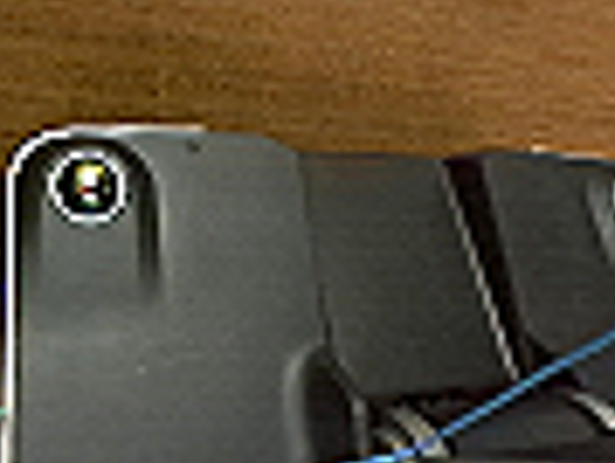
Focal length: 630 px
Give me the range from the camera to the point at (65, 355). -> About 42.5 centimetres.
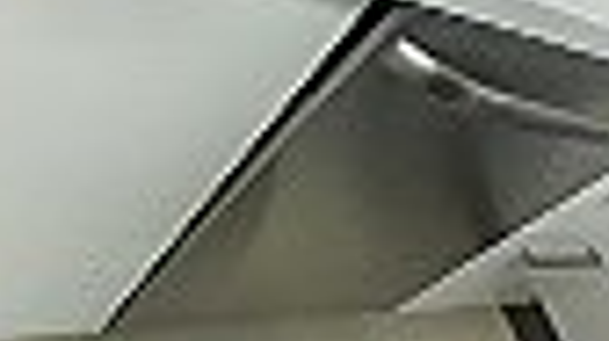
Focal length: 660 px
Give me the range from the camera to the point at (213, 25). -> About 52.4 centimetres.
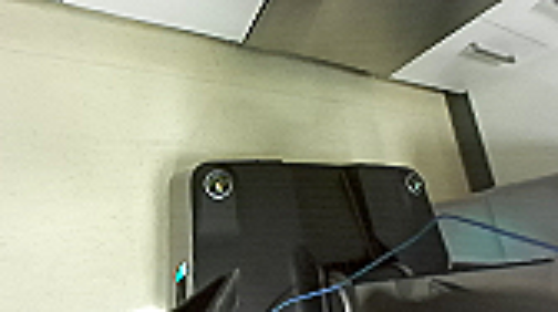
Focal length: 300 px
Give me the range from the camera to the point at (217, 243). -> About 54.9 centimetres.
